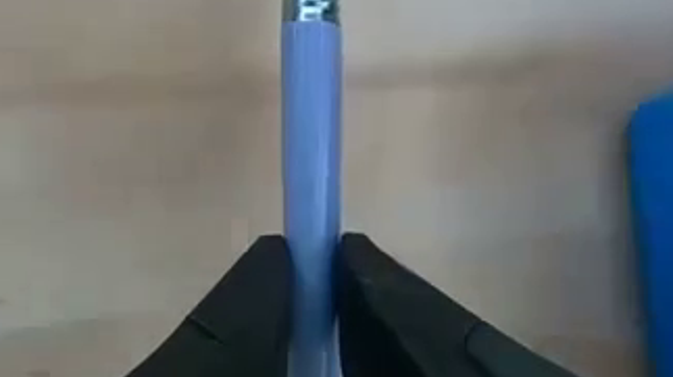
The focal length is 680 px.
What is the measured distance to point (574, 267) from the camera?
0.565ft

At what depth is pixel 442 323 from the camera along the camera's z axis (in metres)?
0.078

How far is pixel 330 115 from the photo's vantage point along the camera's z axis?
10.2 cm

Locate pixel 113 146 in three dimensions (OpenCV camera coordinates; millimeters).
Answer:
(-44, -8, 130)

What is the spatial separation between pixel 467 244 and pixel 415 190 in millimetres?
19

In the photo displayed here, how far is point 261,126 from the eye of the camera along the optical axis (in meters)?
0.139

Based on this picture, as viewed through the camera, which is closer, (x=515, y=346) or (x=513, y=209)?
(x=515, y=346)

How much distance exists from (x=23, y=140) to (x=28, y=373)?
47 millimetres

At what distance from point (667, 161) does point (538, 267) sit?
0.121 feet

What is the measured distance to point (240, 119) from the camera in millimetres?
138

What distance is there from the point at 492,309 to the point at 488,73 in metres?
0.055

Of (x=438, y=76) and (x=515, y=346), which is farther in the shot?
(x=438, y=76)

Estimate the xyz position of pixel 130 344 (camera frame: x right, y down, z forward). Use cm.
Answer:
(-4.3, 3.2, 13.8)

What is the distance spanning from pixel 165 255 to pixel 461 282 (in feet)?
0.224

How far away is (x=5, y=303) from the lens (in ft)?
0.420

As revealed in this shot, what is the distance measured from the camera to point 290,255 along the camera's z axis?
0.103m

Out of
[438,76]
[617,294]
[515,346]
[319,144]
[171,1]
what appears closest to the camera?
[515,346]

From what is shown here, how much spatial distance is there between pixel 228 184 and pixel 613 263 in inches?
3.88

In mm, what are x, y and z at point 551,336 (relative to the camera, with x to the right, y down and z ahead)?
(51, 36, 174)

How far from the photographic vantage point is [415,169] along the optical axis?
0.153 metres

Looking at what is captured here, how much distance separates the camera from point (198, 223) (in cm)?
13.9

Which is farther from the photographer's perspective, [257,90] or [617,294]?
[617,294]

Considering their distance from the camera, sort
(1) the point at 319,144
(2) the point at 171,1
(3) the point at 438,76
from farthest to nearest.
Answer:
(3) the point at 438,76, (2) the point at 171,1, (1) the point at 319,144
